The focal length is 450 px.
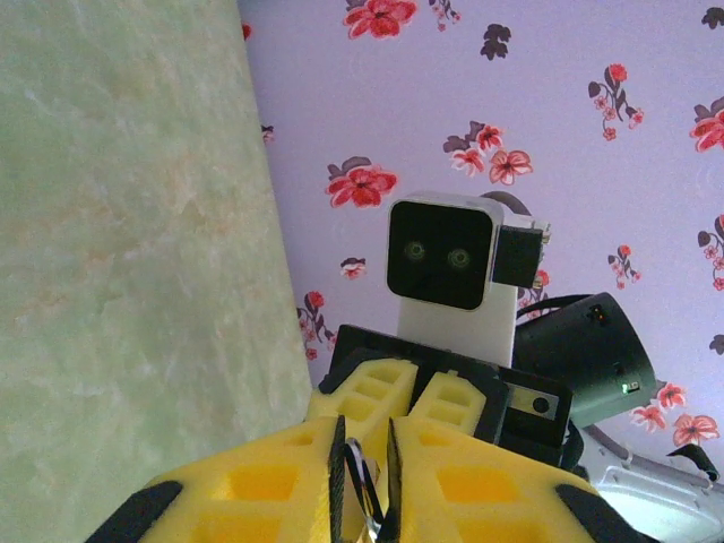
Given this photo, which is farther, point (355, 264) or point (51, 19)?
point (355, 264)

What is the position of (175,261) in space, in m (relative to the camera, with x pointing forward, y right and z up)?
(0.371, -0.156, 0.008)

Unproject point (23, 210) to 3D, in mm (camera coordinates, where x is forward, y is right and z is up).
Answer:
(230, -177, 32)

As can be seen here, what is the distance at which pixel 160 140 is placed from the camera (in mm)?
383

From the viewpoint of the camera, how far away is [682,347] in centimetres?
70.8

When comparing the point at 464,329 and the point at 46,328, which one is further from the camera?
the point at 46,328

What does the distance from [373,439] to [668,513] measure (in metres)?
0.33

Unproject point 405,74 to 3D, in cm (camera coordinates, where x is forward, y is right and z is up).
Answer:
(72.1, 7.1, 32.1)

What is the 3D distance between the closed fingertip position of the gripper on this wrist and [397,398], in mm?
53

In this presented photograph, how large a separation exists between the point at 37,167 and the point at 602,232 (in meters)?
0.73

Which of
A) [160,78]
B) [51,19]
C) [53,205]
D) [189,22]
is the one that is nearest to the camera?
[53,205]

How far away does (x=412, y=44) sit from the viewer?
28.19 inches

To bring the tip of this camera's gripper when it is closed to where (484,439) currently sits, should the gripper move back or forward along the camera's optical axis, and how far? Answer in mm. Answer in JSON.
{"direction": "forward", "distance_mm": 31}

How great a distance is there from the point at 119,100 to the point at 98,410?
226 millimetres

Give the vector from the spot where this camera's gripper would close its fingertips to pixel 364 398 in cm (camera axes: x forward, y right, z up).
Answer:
(4.5, 0.0, -1.1)

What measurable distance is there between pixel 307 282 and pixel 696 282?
24.73 inches

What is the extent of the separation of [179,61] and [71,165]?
22.8 cm

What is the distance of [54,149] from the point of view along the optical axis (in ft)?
0.85

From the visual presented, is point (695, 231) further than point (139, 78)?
Yes

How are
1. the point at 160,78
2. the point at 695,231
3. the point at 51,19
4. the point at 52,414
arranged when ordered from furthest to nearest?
the point at 695,231 → the point at 160,78 → the point at 51,19 → the point at 52,414

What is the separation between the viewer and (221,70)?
564 mm

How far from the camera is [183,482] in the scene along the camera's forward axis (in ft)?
0.21

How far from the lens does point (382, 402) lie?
140mm

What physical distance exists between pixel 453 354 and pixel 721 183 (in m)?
0.75

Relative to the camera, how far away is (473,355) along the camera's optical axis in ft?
0.63

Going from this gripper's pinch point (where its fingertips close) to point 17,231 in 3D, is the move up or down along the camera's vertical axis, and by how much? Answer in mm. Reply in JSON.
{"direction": "up", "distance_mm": 50}

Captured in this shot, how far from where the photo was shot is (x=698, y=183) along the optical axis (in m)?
0.69
